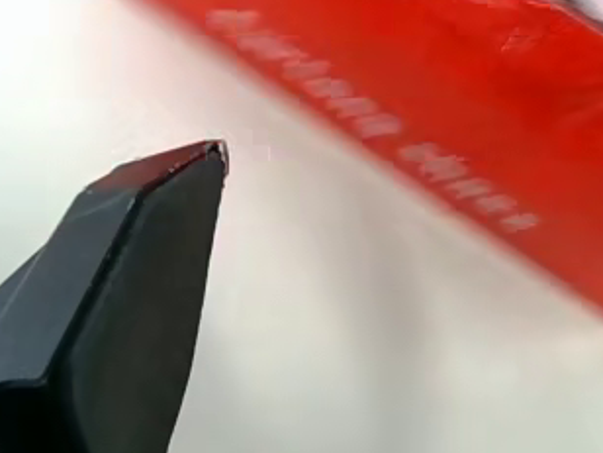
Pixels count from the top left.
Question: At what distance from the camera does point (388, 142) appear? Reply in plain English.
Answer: From the viewpoint of this photo, point (388, 142) is 19.2 cm away.

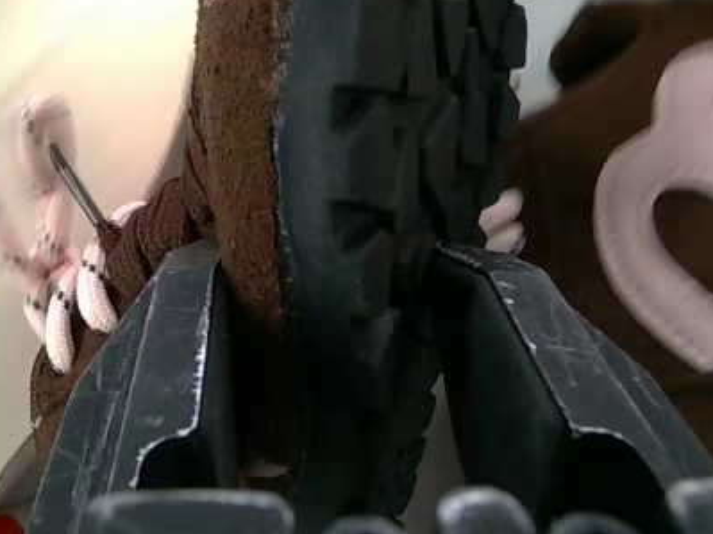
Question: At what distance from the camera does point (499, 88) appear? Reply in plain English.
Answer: From the viewpoint of this photo, point (499, 88) is 12.4 cm away.

